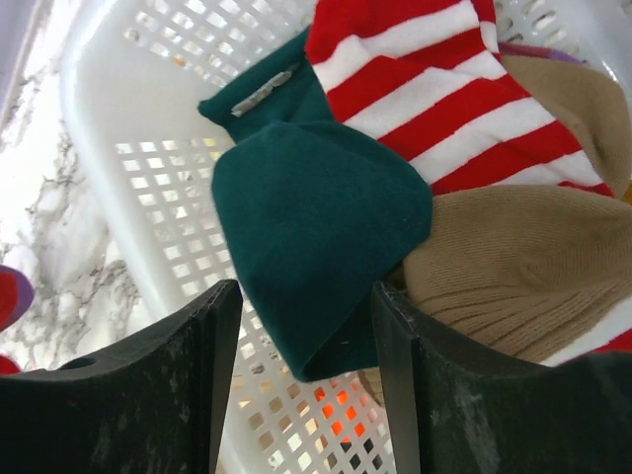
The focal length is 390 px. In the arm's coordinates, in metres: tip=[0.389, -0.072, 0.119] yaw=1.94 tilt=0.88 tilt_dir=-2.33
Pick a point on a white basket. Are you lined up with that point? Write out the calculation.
White basket: at (143, 59)
Spot straight below the gripper: (308, 288)
Gap right in the picture ≈ -0.108 m
Gap up in the picture ≈ 0.112 m
Picture right, in the arm's axes = (cos(yaw), sin(yaw)) = (cos(1.94), sin(1.94)) = (-0.361, 0.933)
Picture up, in the arm's axes = (-sin(yaw), cos(yaw)) = (-0.933, -0.361)
Move = gap right · picture right + gap up · picture up = -0.108 · (-0.361, 0.933) + 0.112 · (-0.933, -0.361) = (-0.066, -0.141) m
New position = tip + move = (0.389, -0.072) + (-0.066, -0.141) = (0.323, -0.213) m
Distance to move = √((-0.066)² + (-0.141)²) = 0.156 m
Lined up (within 0.02 m)? 0.156 ≥ 0.02, so no
